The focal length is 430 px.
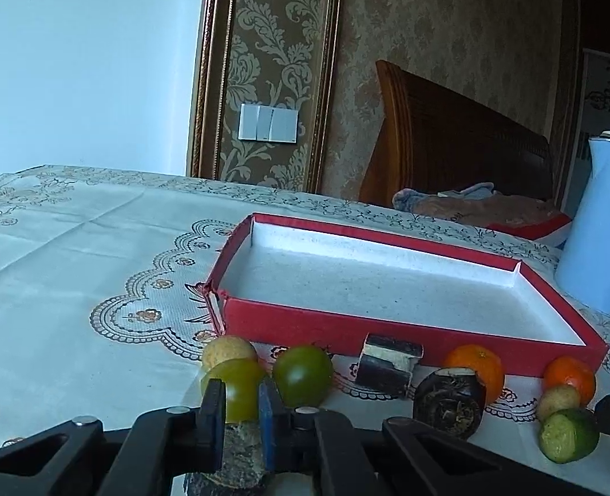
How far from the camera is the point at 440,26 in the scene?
147.9cm

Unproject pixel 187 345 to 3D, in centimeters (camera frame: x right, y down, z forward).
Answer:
(-7.4, 6.1, 25.8)

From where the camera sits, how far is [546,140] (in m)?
2.462

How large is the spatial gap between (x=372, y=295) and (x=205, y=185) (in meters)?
0.416

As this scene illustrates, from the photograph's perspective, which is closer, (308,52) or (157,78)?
(157,78)

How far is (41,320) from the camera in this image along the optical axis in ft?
0.808

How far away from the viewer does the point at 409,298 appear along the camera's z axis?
1.262 feet

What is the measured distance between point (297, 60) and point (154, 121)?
40.9 centimetres

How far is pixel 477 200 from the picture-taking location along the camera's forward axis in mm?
1437

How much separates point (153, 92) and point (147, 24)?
162mm

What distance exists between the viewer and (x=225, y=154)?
3.305ft

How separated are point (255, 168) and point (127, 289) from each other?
803mm

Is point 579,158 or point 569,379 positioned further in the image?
point 579,158

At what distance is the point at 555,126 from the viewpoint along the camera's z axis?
2.559 meters

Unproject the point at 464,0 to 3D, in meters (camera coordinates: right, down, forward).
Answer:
(0.725, -1.070, 1.540)

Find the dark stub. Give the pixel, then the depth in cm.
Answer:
[232, 470], 12.8 cm

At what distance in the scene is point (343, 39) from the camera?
3.900 feet

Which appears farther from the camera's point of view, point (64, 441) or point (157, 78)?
point (157, 78)
